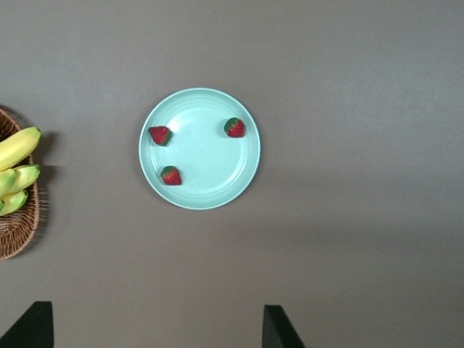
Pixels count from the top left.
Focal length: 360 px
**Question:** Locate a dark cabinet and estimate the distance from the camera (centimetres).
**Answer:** This image doesn't seem to have a dark cabinet in it.

**Question:** At which pixel can you see any berries, and how far away, in centimetres?
**Answer:** (160, 134), 58.0 cm

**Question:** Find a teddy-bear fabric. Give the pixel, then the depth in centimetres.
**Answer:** I can't spot any teddy-bear fabric.

